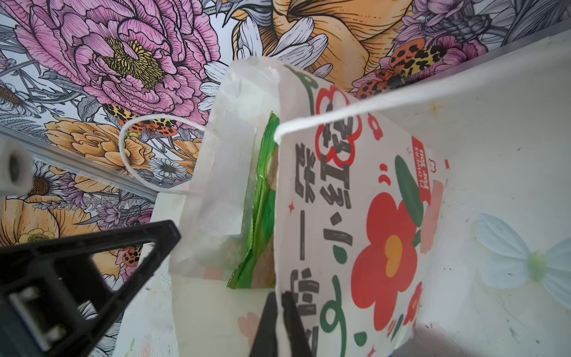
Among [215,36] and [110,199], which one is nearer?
[215,36]

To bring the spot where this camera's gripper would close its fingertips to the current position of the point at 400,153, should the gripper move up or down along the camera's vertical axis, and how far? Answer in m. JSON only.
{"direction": "up", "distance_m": 0.084}

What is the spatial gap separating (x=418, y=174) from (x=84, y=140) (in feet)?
2.621

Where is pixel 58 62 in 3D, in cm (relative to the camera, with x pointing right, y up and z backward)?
(-41.0, 22.3, -37.2)

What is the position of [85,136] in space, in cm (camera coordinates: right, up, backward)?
(-53.9, 13.7, -55.5)

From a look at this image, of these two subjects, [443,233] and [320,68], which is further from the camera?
[320,68]

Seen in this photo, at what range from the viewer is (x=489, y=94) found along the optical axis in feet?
1.000

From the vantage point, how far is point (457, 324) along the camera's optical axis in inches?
9.46

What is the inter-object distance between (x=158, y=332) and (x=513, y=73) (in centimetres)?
87.0

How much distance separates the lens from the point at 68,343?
3.65 inches

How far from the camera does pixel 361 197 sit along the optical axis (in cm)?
15.3

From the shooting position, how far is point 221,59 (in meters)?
0.360

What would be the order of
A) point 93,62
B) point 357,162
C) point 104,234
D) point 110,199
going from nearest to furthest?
point 104,234 → point 357,162 → point 93,62 → point 110,199

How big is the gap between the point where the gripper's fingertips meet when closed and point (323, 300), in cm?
3.3

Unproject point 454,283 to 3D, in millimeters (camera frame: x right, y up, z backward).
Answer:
(223, -112, -254)

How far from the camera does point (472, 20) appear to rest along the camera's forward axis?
0.304 meters

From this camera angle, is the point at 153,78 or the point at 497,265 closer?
the point at 497,265

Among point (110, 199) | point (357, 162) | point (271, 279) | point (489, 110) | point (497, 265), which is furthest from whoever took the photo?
point (110, 199)

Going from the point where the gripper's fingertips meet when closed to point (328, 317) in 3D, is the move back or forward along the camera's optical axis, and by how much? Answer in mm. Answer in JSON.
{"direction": "forward", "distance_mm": 21}

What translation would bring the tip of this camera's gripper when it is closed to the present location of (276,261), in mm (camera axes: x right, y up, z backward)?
(0, 19, 0)

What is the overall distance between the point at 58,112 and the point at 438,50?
81.8 centimetres

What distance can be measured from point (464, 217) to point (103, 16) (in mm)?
596

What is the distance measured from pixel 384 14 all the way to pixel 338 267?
13.98 inches

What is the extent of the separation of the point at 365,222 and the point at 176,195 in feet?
2.355

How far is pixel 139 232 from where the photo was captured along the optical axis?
123 mm

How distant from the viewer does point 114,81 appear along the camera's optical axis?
0.403 meters

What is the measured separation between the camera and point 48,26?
32.2cm
